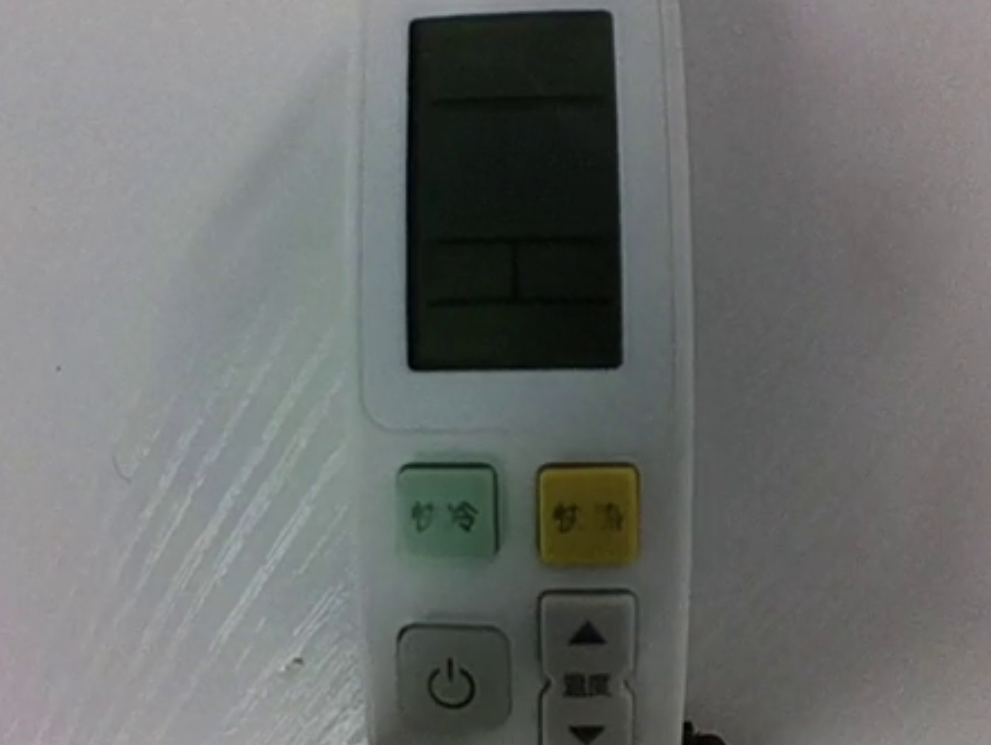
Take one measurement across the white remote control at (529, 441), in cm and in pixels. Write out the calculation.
Actual span ~ 3.2 cm
Opposite edges: (358, 444), (692, 439)
Apparent span = sqrt((692 - 358)**2 + (444 - 439)**2) = 334 px
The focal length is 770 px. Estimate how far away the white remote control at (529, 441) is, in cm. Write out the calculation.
Distance from the camera = focal length * actual span / apparent span = 770 * 3.2 / 334 = 7.4 cm
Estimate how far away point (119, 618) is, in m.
0.10
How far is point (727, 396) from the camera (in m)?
0.09
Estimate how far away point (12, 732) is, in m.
0.11
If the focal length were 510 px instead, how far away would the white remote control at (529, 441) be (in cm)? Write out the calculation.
Distance from the camera = focal length * actual span / apparent span = 510 * 3.2 / 334 = 4.9 cm
